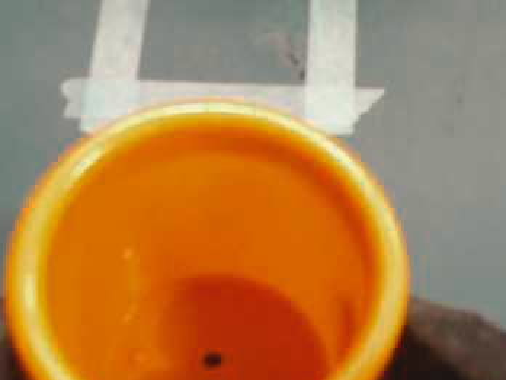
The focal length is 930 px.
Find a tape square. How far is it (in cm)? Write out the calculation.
Location: (217, 29)
Opposite edges: (97, 31), (356, 34)
Size in the image = √((356 − 97)² + (34 − 31)²) = 259 px
Physical size ≈ 6.1 cm
Distance from the camera = focal length × physical size / size in the image = 930 × 6.1 / 259 = 21.9 cm
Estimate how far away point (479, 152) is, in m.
0.199
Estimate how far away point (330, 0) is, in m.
0.221
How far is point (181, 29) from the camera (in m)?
0.218
